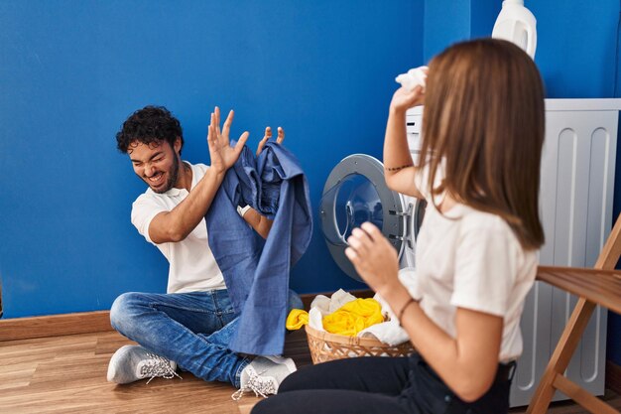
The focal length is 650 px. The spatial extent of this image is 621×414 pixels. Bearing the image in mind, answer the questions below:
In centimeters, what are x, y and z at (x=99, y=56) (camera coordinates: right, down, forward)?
(-88, -63, 271)

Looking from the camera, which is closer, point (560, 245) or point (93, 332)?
point (560, 245)

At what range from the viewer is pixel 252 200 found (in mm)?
2186

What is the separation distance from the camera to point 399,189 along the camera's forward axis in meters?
1.47

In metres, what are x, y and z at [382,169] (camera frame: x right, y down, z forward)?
(0.27, -0.14, 2.43)

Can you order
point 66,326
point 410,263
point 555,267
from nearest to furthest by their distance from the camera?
point 555,267 < point 410,263 < point 66,326

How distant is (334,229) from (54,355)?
123 centimetres

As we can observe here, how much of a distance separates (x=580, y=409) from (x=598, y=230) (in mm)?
553

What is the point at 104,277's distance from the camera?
111 inches

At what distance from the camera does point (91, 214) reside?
9.12 ft

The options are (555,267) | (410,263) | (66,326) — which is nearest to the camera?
(555,267)

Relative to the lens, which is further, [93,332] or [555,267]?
[93,332]

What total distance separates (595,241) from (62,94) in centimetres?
211

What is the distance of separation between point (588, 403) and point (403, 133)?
31.9 inches

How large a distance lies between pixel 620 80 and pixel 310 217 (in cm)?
111

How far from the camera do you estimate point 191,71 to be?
281cm

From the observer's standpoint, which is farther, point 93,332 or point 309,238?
point 93,332

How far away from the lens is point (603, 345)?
207 cm

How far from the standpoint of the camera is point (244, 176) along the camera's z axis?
220cm

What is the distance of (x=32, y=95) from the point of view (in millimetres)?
2676

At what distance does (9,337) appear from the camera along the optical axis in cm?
277

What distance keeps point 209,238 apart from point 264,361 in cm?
45

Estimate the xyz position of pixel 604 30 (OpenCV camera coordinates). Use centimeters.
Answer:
(97, -58, 215)
